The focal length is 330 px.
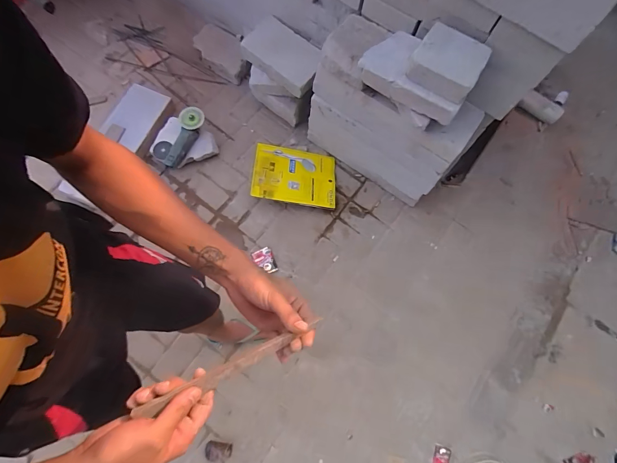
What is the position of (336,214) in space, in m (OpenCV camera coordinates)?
(0.119, -0.074, 1.418)

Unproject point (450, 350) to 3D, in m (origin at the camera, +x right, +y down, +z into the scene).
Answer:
(0.545, 0.457, 1.269)

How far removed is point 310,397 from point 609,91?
73.23 inches

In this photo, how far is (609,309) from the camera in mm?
1315

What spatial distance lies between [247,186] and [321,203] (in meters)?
0.334

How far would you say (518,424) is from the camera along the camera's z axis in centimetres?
121.9

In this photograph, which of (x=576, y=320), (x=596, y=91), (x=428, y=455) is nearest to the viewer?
(x=428, y=455)

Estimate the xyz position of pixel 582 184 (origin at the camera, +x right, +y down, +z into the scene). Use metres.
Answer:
(1.186, -0.202, 1.425)

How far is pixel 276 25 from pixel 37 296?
1.370 m

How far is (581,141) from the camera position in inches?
58.17

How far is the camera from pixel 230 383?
122.5cm

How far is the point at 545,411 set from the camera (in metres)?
1.232

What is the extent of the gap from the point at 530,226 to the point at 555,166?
315 millimetres

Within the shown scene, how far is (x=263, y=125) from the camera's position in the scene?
5.003 ft

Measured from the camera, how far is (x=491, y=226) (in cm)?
139.3

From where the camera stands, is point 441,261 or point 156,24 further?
point 156,24

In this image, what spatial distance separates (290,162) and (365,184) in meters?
0.346

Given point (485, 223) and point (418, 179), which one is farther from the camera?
point (485, 223)

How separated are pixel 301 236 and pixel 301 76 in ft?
2.066

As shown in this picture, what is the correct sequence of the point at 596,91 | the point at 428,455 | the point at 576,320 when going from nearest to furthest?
the point at 428,455 → the point at 576,320 → the point at 596,91

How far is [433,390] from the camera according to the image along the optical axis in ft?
4.041

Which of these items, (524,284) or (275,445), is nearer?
(275,445)

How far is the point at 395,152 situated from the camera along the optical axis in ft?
4.053
